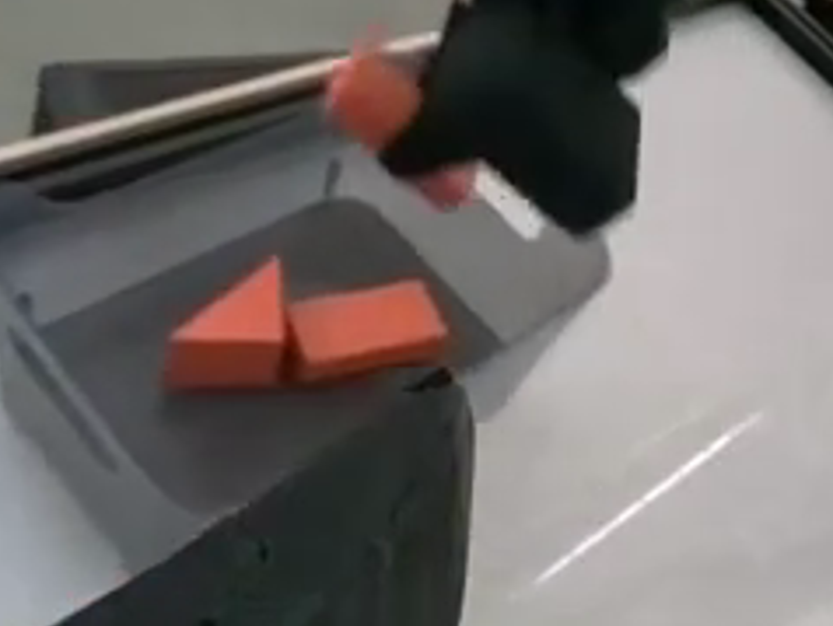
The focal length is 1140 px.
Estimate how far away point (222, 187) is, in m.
0.49
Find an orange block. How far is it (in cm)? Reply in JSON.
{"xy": [372, 330], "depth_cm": 44.8}
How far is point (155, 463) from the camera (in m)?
0.40
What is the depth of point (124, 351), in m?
0.42
